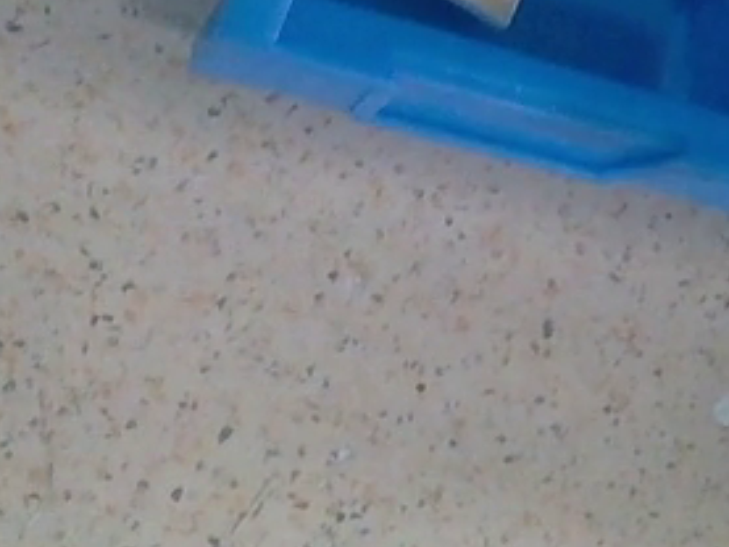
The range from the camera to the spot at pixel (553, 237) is 293 mm.
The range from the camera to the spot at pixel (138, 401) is 251 mm.
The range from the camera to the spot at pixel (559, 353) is 291 mm.
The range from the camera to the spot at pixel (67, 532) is 243 mm.
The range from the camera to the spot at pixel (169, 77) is 258 mm.
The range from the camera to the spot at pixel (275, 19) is 201 mm.
